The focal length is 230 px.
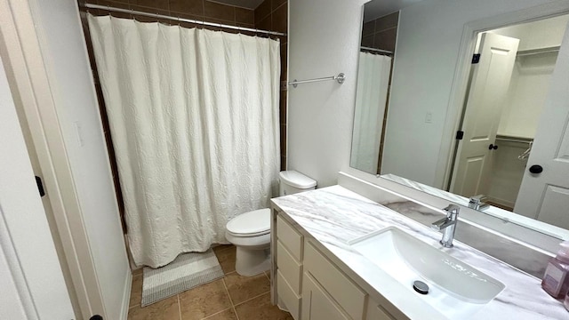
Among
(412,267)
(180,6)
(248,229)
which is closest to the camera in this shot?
(412,267)

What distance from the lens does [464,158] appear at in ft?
3.21

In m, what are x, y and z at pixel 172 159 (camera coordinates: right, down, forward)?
(-0.89, 0.00, 1.80)

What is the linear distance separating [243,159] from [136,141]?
828 millimetres

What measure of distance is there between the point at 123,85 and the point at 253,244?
4.72 ft

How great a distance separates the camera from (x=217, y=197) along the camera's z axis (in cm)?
202

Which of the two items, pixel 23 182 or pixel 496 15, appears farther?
pixel 496 15

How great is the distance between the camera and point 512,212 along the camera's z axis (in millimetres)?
841

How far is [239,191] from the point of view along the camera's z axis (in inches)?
83.8

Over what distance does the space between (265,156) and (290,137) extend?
0.97 ft

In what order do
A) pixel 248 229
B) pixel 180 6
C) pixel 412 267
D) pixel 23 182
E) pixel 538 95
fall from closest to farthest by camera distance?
pixel 23 182, pixel 538 95, pixel 412 267, pixel 248 229, pixel 180 6

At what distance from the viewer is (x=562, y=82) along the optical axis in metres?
0.70

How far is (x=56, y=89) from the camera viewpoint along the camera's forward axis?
87 centimetres

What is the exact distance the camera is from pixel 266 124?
2088 mm

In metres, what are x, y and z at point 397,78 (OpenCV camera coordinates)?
(0.60, -0.43, 1.19)

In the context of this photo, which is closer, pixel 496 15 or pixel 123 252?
pixel 496 15

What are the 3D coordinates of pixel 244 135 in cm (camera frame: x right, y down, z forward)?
(-35, -22, 202)

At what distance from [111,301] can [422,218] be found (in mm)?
1675

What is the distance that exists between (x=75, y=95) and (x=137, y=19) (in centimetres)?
123

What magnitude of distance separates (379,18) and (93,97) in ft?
5.85

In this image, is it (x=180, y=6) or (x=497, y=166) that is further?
(x=180, y=6)

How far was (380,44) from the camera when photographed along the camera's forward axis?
4.12 feet

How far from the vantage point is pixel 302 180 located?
1.84 m
